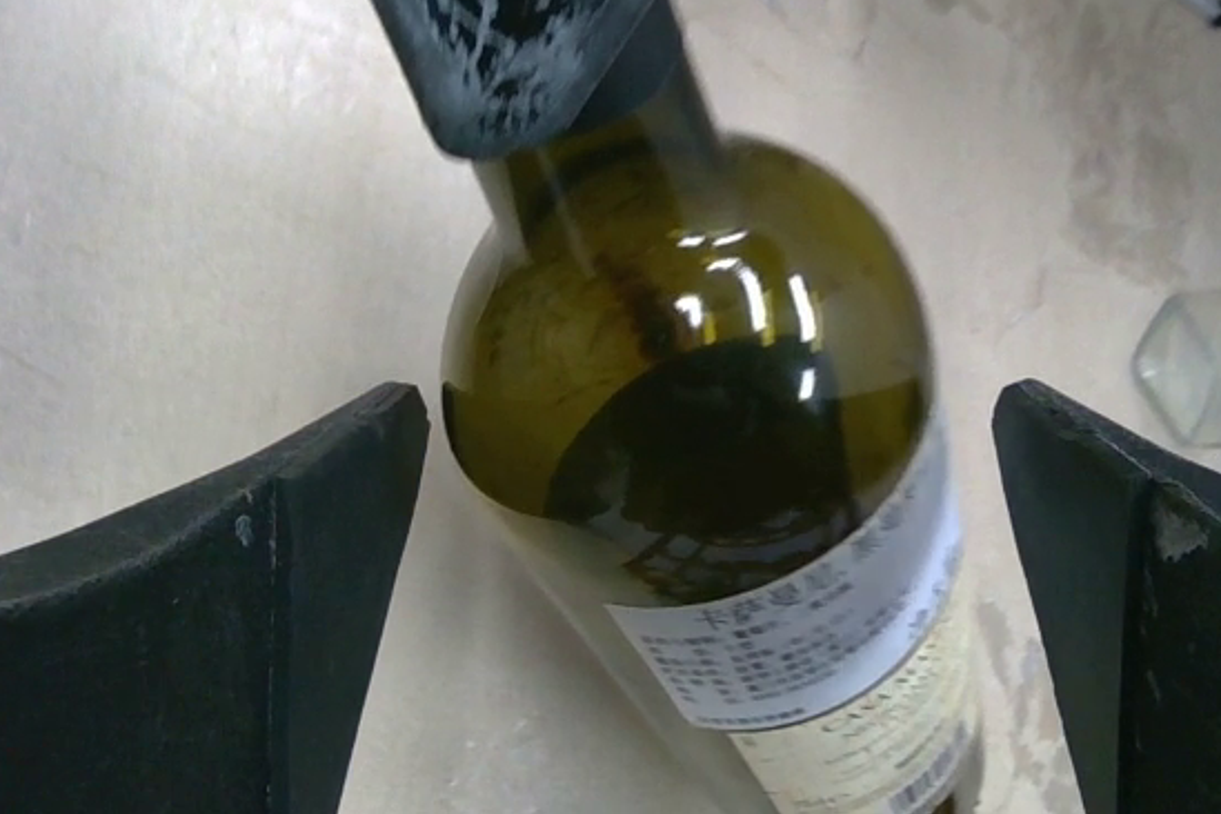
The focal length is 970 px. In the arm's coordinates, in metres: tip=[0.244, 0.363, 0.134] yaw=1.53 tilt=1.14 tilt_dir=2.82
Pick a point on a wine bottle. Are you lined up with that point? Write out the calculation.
Wine bottle: at (697, 428)
Where the gripper would land if it went straight down: (708, 399)
Offset right in the image ≈ -0.016 m
Offset up in the image ≈ -0.006 m
Image right, in the arm's axes = (cos(yaw), sin(yaw)) = (cos(1.53), sin(1.53)) = (0.041, 0.999)
Image up, in the arm's axes = (-sin(yaw), cos(yaw)) = (-0.999, 0.041)
Move = offset right · image right + offset up · image up = -0.016 · (0.041, 0.999) + (-0.006) · (-0.999, 0.041) = (0.005, -0.016) m
New position = tip + move = (0.244, 0.363) + (0.005, -0.016) = (0.249, 0.347) m
Distance to move = √(0.005² + (-0.016)²) = 0.017 m
Lined up (within 0.02 m)? 0.017 < 0.02, so yes
